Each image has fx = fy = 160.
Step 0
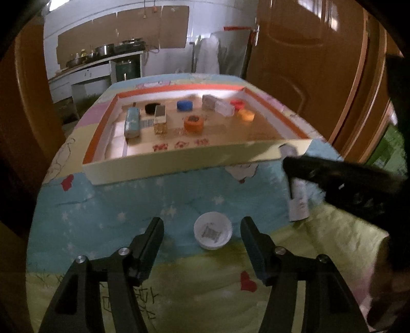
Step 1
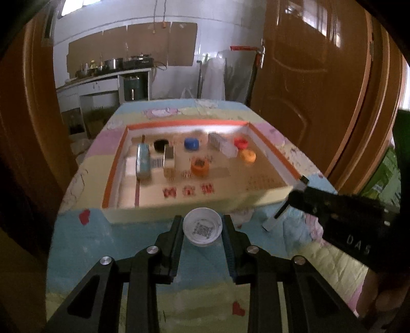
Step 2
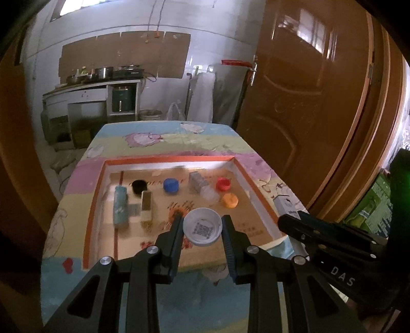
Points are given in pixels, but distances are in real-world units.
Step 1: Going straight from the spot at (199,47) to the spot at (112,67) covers 113 cm.
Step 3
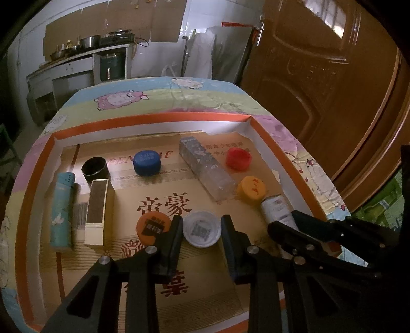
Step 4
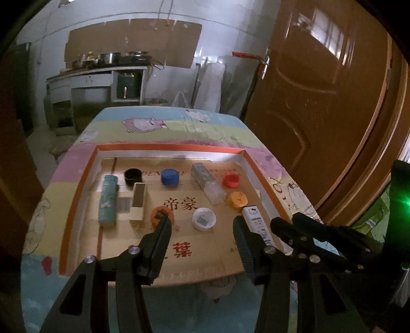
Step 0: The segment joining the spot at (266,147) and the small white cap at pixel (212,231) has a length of 12 cm.
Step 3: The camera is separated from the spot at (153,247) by 8 cm.
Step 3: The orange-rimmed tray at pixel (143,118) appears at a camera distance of 18 cm.
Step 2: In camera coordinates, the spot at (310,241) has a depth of 10 cm.
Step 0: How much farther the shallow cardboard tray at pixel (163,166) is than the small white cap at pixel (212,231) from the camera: 4 cm.
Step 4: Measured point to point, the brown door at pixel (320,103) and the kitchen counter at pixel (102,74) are 169 cm apart.
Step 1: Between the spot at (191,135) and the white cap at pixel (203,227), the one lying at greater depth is the spot at (191,135).
